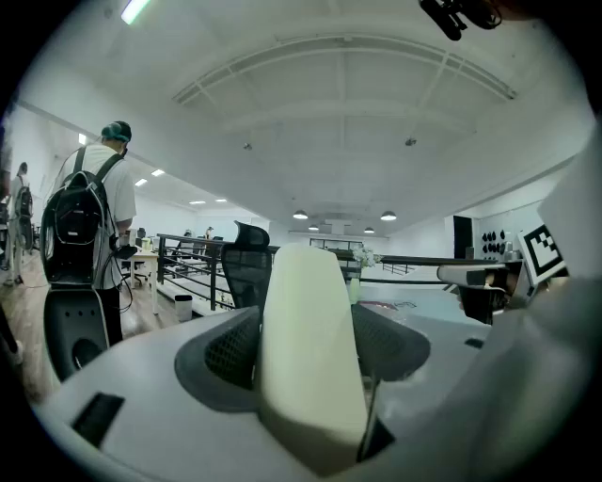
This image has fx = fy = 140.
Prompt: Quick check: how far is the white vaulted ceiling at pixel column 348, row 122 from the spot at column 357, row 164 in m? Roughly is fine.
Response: 1.3 m.

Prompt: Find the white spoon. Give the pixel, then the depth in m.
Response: I don't see any white spoon in this image.

